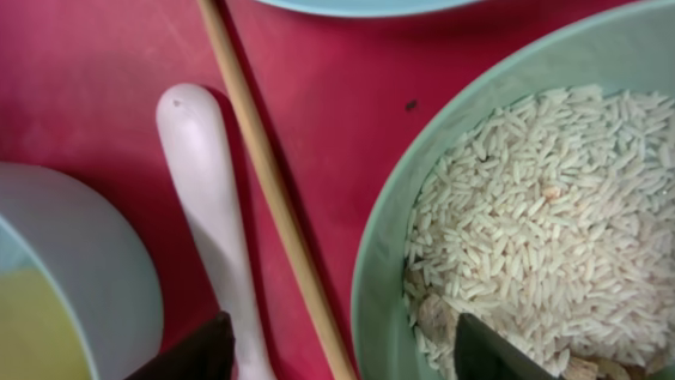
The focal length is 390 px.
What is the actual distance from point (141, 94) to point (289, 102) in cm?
5.1

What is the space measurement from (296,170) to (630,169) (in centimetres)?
9.5

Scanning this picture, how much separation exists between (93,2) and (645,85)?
16.4cm

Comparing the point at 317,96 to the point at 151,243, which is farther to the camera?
the point at 151,243

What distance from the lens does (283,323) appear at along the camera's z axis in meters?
0.139

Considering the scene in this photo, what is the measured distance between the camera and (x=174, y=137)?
123 mm

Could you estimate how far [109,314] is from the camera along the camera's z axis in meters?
0.109

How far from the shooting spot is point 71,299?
0.097m

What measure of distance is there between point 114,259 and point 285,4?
0.092 metres

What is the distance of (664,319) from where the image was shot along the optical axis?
0.108 metres

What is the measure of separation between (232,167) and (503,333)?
0.318 ft

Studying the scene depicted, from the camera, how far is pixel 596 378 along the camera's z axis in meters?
0.109

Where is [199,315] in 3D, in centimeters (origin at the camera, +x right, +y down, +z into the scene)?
(-5.1, 4.7, 14.5)

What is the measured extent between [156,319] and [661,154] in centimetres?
16.2

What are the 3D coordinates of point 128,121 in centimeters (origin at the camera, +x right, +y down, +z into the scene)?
(-7.2, -2.3, 13.3)

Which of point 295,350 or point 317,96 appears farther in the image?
point 295,350

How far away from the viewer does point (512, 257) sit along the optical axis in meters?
0.111

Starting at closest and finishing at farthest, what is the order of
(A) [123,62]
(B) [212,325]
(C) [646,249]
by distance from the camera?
1. (B) [212,325]
2. (C) [646,249]
3. (A) [123,62]

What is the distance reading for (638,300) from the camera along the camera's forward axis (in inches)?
4.26

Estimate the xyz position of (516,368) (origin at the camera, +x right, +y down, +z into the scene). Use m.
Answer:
(0.030, 0.030, 0.065)

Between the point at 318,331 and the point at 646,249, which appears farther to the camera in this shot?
the point at 318,331

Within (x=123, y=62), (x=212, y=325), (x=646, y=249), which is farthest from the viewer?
(x=123, y=62)

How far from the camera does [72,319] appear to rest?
0.097 m
